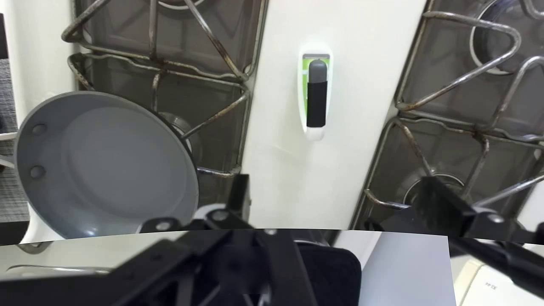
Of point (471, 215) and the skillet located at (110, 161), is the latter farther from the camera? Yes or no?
Yes.
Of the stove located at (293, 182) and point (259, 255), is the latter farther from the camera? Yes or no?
No.
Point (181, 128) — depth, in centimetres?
42.2 centimetres.
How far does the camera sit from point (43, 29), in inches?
14.3 inches.
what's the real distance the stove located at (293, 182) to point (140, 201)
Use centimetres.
20.1 centimetres.
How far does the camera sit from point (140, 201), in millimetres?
406 millimetres.
